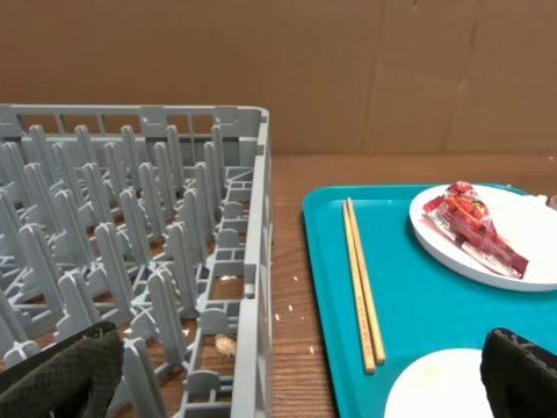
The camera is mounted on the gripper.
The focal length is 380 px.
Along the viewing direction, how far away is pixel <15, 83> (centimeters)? 55.2
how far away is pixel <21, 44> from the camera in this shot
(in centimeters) 52.4
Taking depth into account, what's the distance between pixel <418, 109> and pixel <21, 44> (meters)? 0.573
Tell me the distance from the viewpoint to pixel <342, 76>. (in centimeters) 55.4
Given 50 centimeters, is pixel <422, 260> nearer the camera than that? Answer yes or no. Yes.
